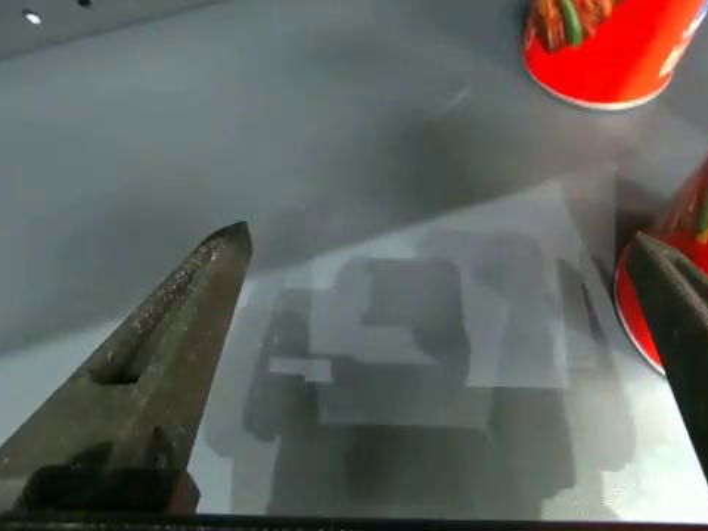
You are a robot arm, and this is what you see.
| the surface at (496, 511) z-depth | 0.134 metres |
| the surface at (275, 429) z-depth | 0.152 metres |
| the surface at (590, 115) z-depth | 0.197 metres |
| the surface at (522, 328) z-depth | 0.158 metres |
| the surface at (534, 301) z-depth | 0.161 metres |
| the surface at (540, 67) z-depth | 0.202 metres |
